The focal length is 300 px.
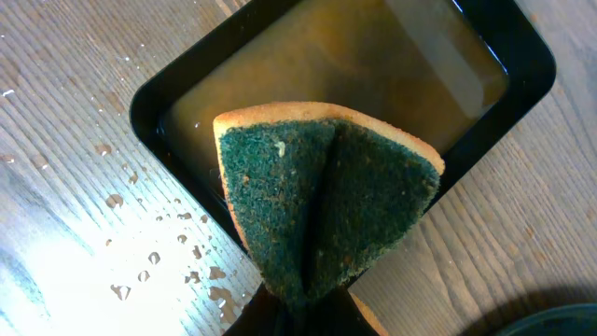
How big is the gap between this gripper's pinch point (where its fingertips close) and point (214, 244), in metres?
0.15

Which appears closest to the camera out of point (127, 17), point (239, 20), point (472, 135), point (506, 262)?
point (239, 20)

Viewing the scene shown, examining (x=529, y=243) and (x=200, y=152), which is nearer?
(x=200, y=152)

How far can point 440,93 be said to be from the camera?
25.5 centimetres

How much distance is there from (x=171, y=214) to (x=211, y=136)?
65mm

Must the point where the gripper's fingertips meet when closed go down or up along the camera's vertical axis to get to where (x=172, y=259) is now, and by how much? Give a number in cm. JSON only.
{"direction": "down", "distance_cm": 3.5}

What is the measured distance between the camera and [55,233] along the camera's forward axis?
0.21 m

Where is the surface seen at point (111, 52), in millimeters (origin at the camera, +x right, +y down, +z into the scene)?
(-138, -85, 219)

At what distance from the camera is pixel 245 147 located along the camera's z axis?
62 mm

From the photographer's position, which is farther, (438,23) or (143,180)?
(438,23)

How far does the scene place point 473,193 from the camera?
26.6cm

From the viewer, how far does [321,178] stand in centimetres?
6.6

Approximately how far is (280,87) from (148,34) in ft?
0.34

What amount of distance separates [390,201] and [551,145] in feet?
1.00

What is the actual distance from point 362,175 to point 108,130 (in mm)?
221

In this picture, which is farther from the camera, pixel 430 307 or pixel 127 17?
pixel 430 307

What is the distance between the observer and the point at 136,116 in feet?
0.61

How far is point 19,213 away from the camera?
8.30 inches

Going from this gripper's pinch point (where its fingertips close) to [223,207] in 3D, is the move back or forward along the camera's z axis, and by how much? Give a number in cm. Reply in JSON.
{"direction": "forward", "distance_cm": 12.9}

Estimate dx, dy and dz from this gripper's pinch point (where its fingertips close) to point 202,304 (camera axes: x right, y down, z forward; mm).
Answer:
(-74, 70, 135)

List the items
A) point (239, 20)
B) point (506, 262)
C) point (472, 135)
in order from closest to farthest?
point (239, 20) → point (472, 135) → point (506, 262)

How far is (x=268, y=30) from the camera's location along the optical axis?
0.23 m

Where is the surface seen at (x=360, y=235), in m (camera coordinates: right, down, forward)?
(0.013, 0.014, 0.064)

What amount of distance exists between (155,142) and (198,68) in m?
0.06

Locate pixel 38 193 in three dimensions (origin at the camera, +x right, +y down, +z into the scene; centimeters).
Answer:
(-18.6, 1.8, 21.3)

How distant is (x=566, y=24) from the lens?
280 mm
